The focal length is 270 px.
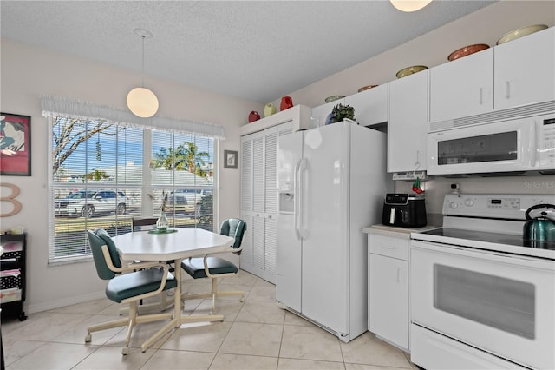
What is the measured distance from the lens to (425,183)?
243 cm

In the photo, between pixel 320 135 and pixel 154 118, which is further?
pixel 154 118

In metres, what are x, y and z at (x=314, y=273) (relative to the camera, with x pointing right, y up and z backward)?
(0.33, -0.80, -2.43)

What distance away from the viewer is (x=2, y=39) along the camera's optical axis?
2564 millimetres

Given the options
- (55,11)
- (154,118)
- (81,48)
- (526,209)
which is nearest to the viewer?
(526,209)

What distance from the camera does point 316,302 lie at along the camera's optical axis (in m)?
2.41

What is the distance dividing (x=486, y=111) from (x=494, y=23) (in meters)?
0.87

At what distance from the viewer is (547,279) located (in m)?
1.37

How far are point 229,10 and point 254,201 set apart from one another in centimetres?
241

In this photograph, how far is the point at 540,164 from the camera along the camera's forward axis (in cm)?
160

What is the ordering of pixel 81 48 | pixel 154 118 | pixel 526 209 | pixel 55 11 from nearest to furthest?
pixel 526 209 → pixel 55 11 → pixel 81 48 → pixel 154 118

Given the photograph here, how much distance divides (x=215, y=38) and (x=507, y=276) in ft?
9.43

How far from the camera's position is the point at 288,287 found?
2.71m

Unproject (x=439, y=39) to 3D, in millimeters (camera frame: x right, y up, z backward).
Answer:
(1462, 1313, -2418)

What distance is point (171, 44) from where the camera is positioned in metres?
2.66

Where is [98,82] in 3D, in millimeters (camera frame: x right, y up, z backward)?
(-2039, 1170, -3045)

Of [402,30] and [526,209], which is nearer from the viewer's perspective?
[526,209]

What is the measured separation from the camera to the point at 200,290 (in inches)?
126

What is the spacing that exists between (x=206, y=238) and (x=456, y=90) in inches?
94.1

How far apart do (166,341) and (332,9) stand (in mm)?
2990

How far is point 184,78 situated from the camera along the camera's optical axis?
11.4 feet

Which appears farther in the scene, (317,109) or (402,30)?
(317,109)

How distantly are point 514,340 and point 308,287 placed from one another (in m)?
1.45
